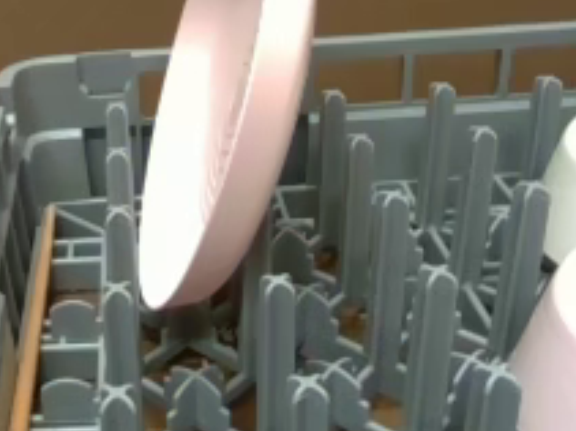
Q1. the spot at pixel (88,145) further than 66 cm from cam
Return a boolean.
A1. false

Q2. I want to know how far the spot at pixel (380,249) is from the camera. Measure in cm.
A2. It's 35.6 cm away.

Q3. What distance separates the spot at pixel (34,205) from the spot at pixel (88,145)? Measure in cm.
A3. My estimate is 4.6 cm.

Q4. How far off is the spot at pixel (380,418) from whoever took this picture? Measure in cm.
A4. The spot at pixel (380,418) sits about 37.8 cm away.

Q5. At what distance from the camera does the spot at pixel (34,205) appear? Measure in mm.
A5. 469 mm from the camera.

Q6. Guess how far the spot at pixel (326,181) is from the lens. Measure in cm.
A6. About 46.1 cm from the camera.

